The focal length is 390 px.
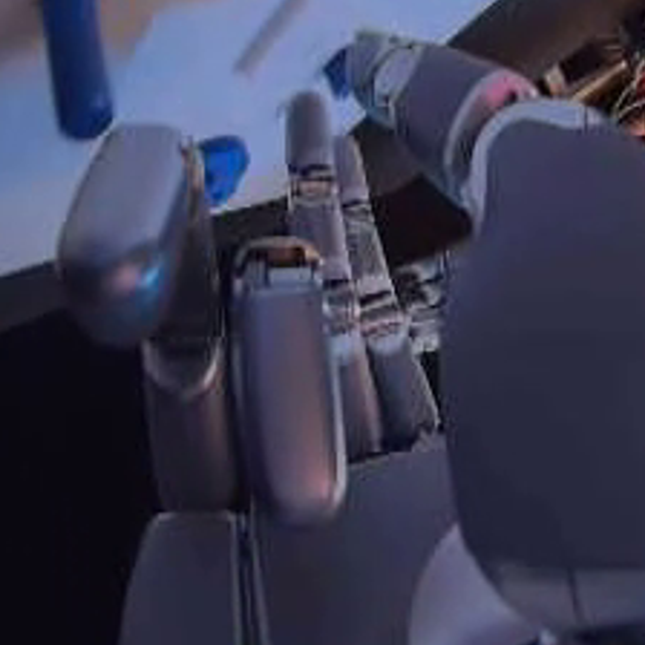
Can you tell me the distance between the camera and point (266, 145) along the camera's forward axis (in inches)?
10.84

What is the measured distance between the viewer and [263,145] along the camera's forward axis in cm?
27.3

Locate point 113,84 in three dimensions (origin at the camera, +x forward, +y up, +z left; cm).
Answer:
(14.4, 7.2, 9.3)

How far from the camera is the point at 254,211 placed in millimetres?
400

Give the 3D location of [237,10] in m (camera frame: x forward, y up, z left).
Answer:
(0.143, 0.101, 0.042)

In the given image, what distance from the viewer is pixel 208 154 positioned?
0.746 ft

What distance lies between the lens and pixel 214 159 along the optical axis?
23.3 centimetres

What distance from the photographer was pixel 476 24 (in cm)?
25.3

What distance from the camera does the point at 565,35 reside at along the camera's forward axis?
1.223 feet

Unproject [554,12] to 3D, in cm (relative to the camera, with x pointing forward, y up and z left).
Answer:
(29.1, 25.5, -22.8)

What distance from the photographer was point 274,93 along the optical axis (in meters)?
0.22

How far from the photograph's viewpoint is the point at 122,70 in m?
0.14
